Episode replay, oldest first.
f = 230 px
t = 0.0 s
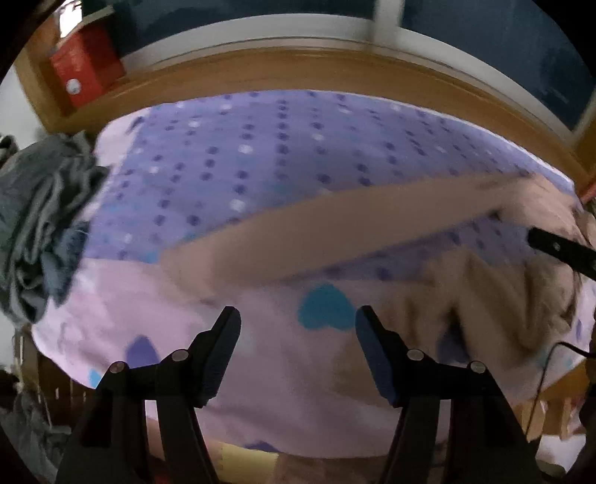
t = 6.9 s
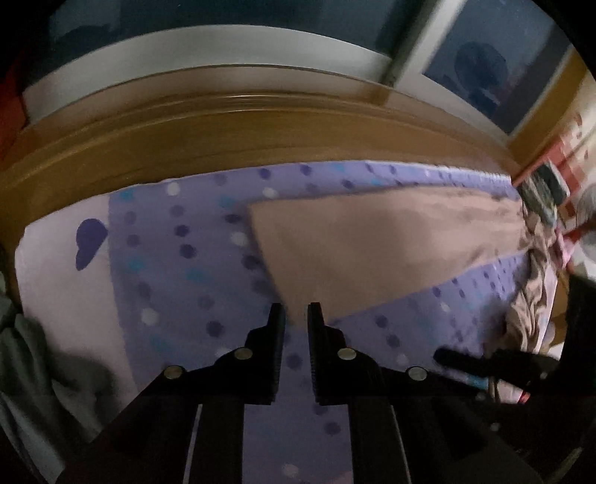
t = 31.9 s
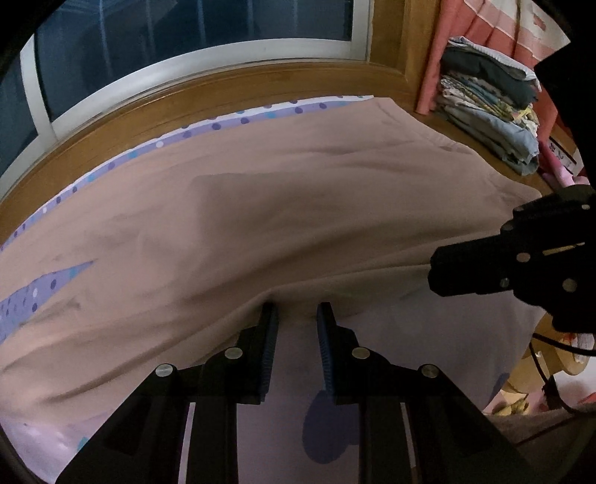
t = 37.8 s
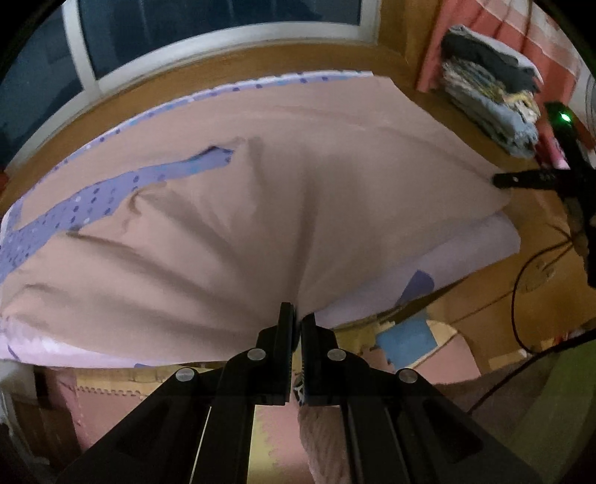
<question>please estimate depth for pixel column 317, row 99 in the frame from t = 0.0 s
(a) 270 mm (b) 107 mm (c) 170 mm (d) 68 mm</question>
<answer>a</answer>
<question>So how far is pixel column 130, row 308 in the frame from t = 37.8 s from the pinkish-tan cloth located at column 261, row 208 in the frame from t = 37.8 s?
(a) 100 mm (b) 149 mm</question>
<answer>b</answer>
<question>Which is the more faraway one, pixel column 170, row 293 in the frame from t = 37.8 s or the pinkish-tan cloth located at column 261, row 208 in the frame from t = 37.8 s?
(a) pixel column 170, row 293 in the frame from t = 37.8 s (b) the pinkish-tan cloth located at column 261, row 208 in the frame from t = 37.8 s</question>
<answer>b</answer>
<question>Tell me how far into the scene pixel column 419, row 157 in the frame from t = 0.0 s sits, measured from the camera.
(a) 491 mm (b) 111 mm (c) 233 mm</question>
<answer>c</answer>
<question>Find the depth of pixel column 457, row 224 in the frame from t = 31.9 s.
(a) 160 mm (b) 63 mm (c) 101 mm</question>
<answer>a</answer>
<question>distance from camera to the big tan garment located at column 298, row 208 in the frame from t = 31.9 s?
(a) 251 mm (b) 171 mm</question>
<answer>b</answer>
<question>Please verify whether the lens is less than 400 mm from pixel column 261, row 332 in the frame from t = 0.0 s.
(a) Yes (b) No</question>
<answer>a</answer>
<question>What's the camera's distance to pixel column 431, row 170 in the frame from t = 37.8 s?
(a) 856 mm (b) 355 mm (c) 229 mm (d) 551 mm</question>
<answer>c</answer>
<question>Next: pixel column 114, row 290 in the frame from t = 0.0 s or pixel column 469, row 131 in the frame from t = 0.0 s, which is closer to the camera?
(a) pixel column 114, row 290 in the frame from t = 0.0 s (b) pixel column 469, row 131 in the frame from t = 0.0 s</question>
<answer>a</answer>
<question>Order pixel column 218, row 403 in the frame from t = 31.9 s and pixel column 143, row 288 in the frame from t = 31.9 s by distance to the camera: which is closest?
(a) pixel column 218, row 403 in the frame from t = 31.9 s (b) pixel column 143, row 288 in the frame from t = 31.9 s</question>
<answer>a</answer>
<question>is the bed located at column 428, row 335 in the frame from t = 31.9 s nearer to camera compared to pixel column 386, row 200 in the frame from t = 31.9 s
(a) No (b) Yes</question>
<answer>b</answer>
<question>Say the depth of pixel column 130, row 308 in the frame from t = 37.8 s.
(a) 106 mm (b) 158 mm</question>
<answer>b</answer>
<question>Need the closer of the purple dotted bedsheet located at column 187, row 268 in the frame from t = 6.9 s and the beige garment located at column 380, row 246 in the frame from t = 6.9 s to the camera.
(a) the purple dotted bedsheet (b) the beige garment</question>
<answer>a</answer>
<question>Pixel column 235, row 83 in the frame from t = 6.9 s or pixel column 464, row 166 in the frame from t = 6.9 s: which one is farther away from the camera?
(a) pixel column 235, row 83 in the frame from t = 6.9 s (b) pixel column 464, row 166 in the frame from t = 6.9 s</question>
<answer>b</answer>
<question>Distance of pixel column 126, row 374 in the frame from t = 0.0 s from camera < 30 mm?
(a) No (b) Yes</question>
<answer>a</answer>
